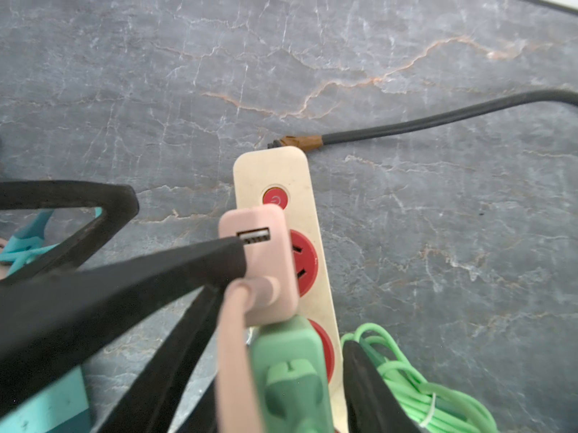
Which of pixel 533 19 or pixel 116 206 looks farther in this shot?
pixel 533 19

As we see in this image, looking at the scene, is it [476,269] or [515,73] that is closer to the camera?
[476,269]

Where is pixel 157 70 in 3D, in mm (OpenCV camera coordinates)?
(-108, -112, 203)

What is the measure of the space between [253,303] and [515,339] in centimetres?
17.3

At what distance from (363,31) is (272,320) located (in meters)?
0.23

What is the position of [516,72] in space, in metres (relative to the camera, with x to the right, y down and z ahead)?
(0.180, -0.106, 0.185)

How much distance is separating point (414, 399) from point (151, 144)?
23.3 centimetres

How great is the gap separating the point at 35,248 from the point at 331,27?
0.26 m

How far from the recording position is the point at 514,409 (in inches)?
5.44

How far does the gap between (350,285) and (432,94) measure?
153 millimetres

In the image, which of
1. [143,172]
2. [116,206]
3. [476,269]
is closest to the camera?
[116,206]

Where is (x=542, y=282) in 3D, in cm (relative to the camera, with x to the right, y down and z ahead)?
(16.5, 4.0, 15.2)

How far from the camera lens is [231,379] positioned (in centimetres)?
5.3

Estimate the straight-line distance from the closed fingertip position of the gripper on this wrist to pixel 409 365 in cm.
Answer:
8.5

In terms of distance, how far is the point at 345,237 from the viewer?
6.50 inches

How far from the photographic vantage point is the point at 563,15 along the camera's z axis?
0.20 m

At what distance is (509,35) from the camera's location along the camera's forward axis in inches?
7.60

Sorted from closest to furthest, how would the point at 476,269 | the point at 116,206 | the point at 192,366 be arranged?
1. the point at 192,366
2. the point at 116,206
3. the point at 476,269

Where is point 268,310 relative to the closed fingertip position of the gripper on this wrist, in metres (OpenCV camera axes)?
(-0.011, -0.020, -0.012)

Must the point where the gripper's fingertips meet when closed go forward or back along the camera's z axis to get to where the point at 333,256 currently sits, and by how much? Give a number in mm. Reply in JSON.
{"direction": "forward", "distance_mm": 68}

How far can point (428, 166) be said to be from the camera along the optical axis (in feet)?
0.57

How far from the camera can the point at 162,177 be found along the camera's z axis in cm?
18.2

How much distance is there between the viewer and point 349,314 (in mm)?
155

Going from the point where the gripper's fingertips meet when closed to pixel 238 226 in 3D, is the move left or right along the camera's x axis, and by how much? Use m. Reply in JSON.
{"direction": "left", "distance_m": 0.023}

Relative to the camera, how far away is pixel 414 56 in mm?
194

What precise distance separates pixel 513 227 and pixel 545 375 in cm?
8.5

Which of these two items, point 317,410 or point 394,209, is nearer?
point 317,410
